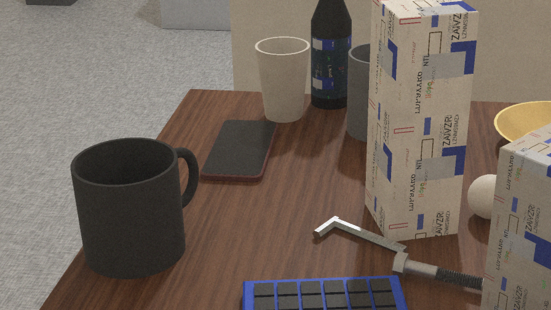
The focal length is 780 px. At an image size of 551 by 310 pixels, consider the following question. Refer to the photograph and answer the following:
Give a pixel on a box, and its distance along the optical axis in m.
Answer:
(419, 114), 0.663 m

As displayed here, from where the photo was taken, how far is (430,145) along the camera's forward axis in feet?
2.229

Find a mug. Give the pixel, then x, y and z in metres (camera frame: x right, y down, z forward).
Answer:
(132, 212), at (-0.119, 0.048, 0.649)

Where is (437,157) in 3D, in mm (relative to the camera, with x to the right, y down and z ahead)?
(143, 2, 687)

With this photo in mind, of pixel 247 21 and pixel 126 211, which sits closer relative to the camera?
pixel 126 211

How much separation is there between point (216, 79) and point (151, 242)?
2.307 meters

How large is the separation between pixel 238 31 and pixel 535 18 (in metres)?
0.487

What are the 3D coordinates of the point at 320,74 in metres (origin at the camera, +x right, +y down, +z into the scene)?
(0.056, -0.100, 0.971)

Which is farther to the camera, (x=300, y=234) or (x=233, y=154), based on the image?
(x=233, y=154)

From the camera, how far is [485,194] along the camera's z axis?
72.7cm

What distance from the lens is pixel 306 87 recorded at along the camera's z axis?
1.365m

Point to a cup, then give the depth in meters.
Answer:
[283,76], 0.922 meters

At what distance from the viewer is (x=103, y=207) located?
0.647 meters

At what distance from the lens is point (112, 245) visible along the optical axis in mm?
663

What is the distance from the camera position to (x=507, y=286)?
56.8cm

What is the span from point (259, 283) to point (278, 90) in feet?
1.133

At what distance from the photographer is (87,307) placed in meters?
0.644

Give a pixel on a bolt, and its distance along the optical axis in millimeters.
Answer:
(433,272), 655 millimeters

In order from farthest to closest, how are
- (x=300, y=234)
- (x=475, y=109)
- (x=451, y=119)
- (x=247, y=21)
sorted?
(x=247, y=21) > (x=475, y=109) > (x=300, y=234) > (x=451, y=119)

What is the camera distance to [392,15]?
0.635 meters

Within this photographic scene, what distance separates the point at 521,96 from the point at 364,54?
49.4cm
